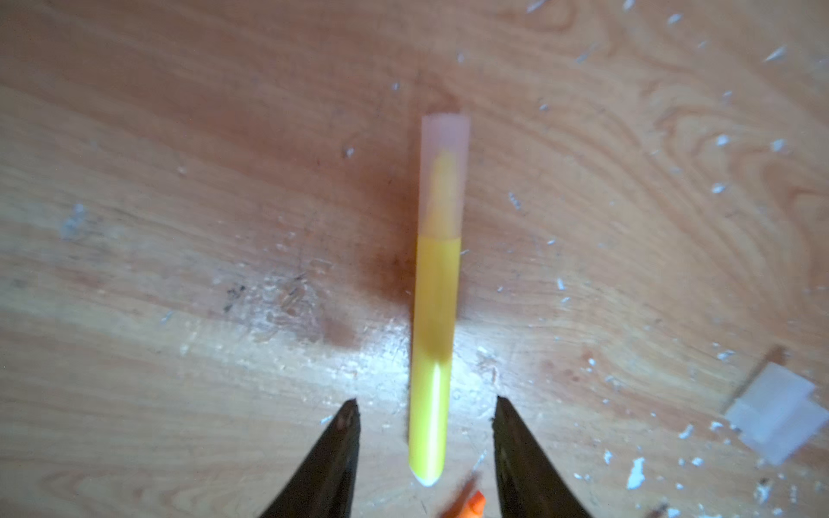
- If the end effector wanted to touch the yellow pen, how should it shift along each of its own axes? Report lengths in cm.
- Right: 0.8 centimetres, up: 3.0 centimetres, forward: 2.3 centimetres
